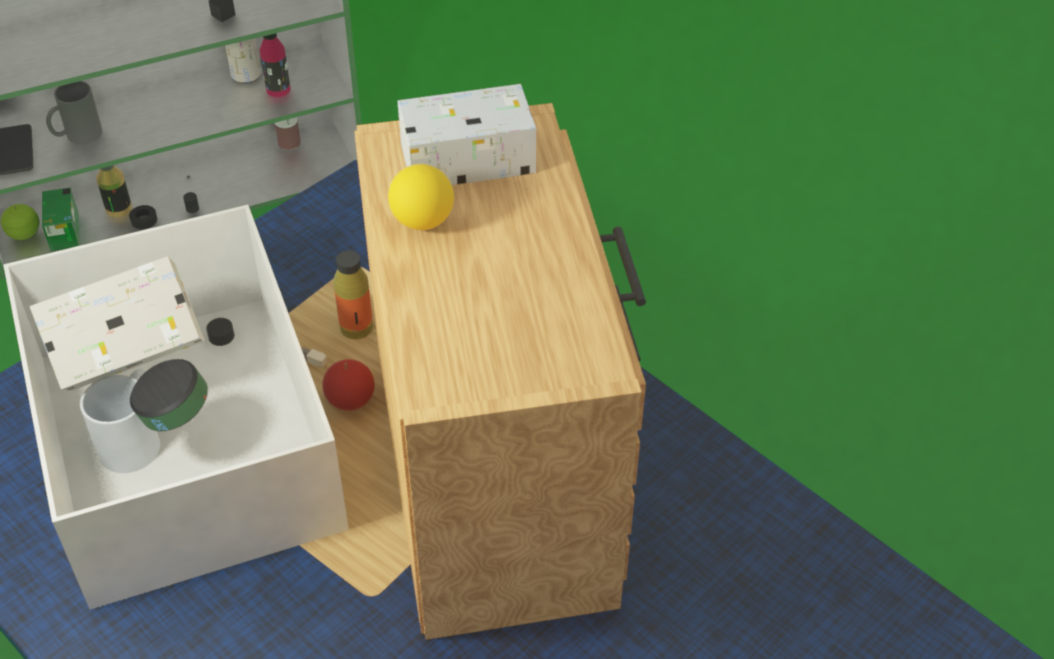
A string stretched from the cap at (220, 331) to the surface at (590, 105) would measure 1.80 metres.
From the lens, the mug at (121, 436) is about 1.66 metres away.
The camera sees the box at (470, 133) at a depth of 1.46 metres.
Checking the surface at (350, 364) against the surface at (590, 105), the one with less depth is the surface at (350, 364).
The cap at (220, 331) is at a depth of 1.84 metres.
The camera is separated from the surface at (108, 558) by 1.53 metres.
